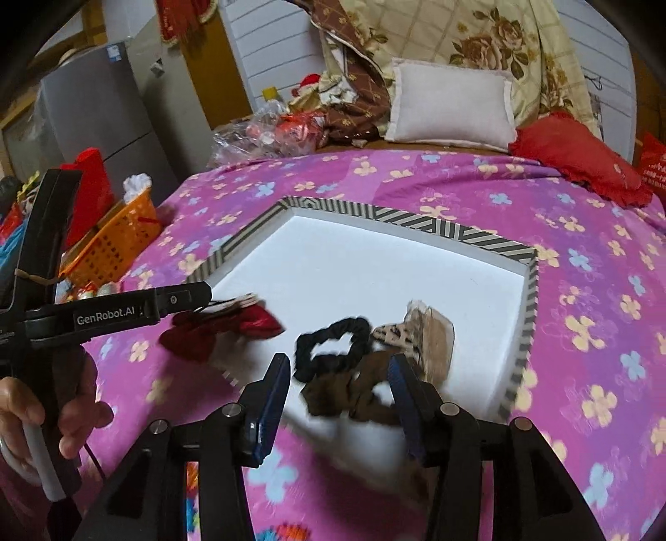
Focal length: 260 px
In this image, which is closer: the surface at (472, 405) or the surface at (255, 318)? the surface at (472, 405)
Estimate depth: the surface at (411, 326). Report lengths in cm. about 17.2 cm
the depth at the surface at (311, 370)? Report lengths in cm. about 17.9 cm
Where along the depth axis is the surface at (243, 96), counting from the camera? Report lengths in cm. about 90.9 cm
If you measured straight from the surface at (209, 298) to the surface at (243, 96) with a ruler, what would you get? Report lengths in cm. about 126.8 cm
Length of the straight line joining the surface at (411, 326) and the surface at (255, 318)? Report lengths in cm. about 14.0 cm
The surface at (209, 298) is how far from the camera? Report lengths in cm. about 17.8 cm
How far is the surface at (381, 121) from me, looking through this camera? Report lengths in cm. about 66.7 cm
